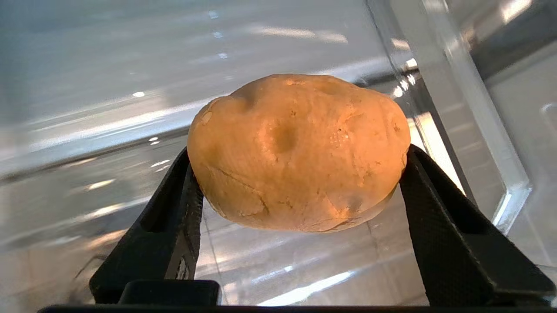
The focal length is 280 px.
1. depth from camera for the spot at (478, 199)
Report lengths in centimetres.
About 26.6 cm
2. depth from camera for the spot at (203, 95)
Report lengths in centimetres.
About 28.4 cm
3. Tell me how far it is between the spot at (478, 199) and the spot at (203, 95). Report lengths in centimetres.
About 28.8 cm
